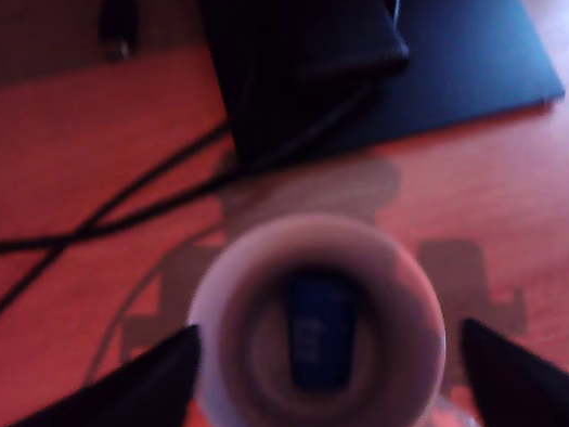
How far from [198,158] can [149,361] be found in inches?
6.48

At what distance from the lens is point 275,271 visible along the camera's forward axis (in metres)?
0.20

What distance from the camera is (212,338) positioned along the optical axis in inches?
6.65

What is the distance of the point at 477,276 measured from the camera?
0.774ft

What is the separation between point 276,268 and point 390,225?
78mm

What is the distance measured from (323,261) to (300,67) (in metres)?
0.10

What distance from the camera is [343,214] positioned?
24.9 centimetres

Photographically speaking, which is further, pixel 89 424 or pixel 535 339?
pixel 535 339

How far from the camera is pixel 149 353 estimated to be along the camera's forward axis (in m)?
0.11

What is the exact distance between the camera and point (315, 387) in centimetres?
20.3

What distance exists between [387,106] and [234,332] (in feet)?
0.47

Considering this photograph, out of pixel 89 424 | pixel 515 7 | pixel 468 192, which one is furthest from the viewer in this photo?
pixel 515 7

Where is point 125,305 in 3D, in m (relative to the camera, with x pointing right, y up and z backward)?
(-0.075, -0.044, -0.237)

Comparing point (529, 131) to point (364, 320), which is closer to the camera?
point (364, 320)

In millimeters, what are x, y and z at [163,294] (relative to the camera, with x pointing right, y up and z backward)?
(-58, -39, -238)

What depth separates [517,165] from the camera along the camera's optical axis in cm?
25.5

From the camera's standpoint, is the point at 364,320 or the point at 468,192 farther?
the point at 468,192

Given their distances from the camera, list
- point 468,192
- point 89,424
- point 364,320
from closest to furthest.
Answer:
point 89,424 → point 364,320 → point 468,192

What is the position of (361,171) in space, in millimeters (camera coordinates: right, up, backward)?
(40, 22, -257)

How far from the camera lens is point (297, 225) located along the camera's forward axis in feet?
0.55

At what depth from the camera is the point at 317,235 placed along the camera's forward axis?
175 millimetres

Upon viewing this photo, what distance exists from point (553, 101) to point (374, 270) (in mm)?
164

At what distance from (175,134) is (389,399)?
6.74 inches
